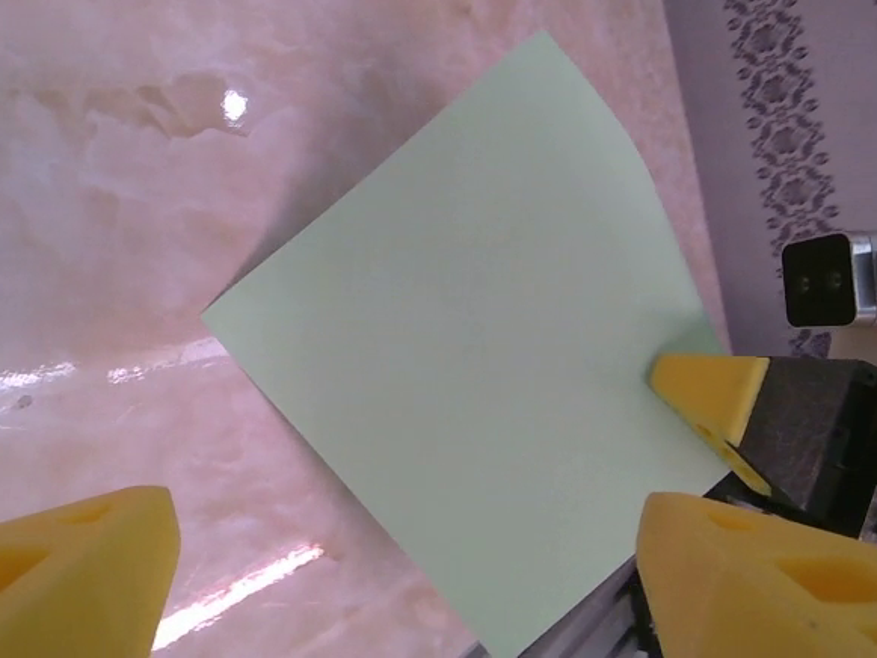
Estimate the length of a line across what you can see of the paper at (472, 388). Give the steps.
Physical span ≈ 16.5 cm
Opposite edges: (351, 491), (669, 223)
Span in pixels = √((669 - 351)² + (491 - 223)²) = 416 px
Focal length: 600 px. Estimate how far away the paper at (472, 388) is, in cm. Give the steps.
Depth = focal length × physical span / span in pixels = 600 × 16.5 / 416 = 23.8 cm
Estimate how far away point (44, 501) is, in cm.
18.4
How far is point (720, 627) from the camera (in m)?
0.071
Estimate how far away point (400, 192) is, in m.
0.223
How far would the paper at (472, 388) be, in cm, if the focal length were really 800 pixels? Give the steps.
Depth = focal length × physical span / span in pixels = 800 × 16.5 / 416 = 31.7 cm
